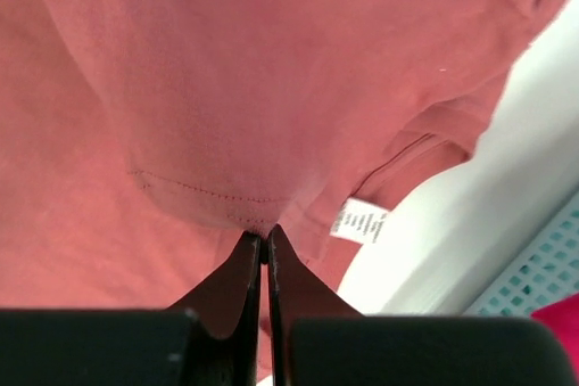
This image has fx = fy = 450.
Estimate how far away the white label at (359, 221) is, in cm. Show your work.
Actual size ≈ 2.5 cm
Endpoints: (353, 241), (366, 203)
Apparent size = √((366 - 353)² + (241 - 203)²) = 40 px
Distance = focal length · actual size / apparent size = 450 · 2.5 / 40 = 28.1 cm
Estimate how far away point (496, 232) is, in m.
0.319
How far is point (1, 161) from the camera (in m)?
0.210
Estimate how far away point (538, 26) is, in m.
0.234
